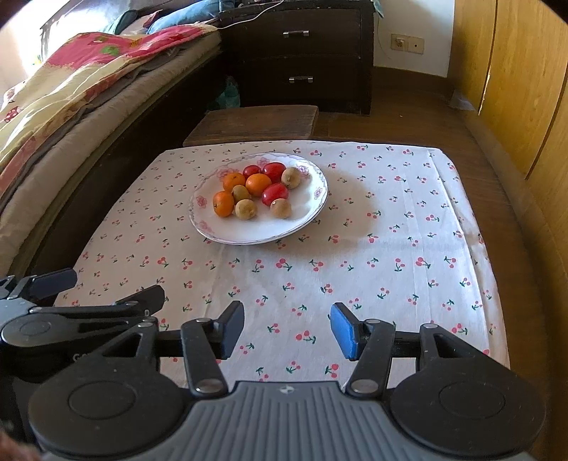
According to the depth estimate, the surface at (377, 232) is 0.31 m from the camera.
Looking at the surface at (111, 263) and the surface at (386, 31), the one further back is the surface at (386, 31).
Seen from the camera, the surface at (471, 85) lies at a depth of 0.76 m.
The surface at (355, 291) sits 0.27 m from the camera.
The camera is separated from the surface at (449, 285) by 0.25 m.
